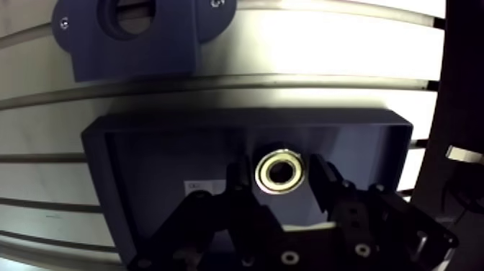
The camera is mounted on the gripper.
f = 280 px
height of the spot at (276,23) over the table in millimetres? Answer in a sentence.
It's 0 millimetres up.
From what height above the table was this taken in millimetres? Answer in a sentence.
It's 169 millimetres up.
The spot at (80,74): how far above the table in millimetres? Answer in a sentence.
It's 26 millimetres up.
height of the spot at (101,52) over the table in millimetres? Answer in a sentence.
Its height is 26 millimetres.
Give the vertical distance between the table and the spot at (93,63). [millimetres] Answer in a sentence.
It's 26 millimetres up.
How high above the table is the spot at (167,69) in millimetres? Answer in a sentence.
Its height is 27 millimetres.
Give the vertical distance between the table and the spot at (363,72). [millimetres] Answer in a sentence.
It's 0 millimetres up.
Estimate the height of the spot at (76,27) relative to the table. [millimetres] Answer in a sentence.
Its height is 25 millimetres.
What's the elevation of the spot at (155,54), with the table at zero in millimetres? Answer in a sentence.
Its height is 26 millimetres.
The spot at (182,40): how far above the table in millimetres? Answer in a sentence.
Its height is 26 millimetres.
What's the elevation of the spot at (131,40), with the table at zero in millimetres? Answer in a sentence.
Its height is 26 millimetres.
